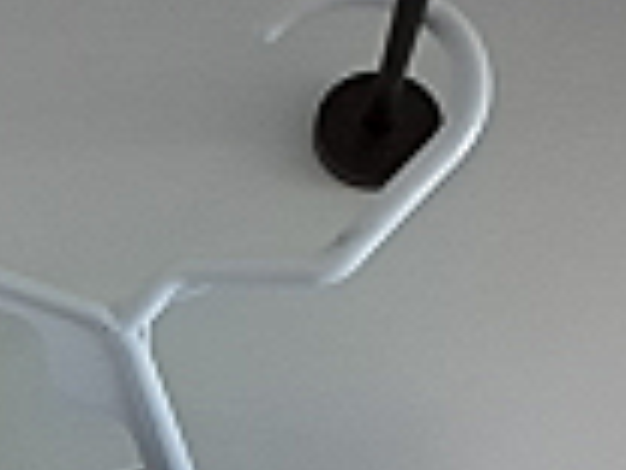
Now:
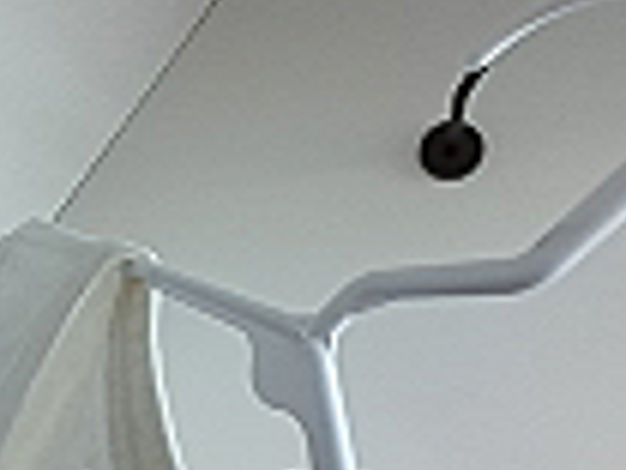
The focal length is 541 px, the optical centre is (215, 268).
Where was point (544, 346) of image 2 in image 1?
out of view
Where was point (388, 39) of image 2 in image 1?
out of view
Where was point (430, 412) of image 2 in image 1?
out of view
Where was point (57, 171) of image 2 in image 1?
out of view
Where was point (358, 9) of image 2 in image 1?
out of view
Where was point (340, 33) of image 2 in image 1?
out of view
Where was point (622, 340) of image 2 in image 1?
out of view
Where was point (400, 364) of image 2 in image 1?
out of view
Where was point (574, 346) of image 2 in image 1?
out of view
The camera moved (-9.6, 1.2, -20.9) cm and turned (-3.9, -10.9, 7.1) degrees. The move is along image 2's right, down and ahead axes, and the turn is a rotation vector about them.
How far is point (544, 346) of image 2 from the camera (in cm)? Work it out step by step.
Same point in image 1: out of view, so can't triangulate
Depth by eye ≈ 34.5 cm
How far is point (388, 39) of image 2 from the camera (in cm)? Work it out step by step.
Same point in image 1: out of view, so can't triangulate
Depth by eye ≈ 41.7 cm
